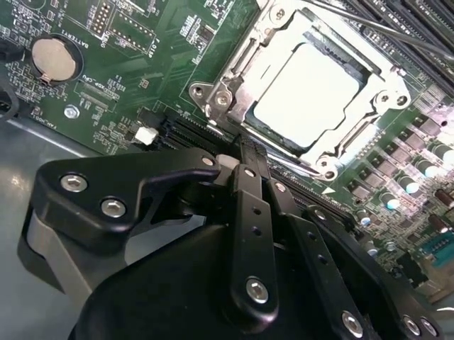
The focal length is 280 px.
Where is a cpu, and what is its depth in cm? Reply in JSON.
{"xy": [306, 95], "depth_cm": 14.2}
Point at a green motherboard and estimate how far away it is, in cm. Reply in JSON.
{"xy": [162, 57], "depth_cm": 14.0}
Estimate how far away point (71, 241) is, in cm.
6.9
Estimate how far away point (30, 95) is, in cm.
14.8
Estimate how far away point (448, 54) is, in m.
0.138
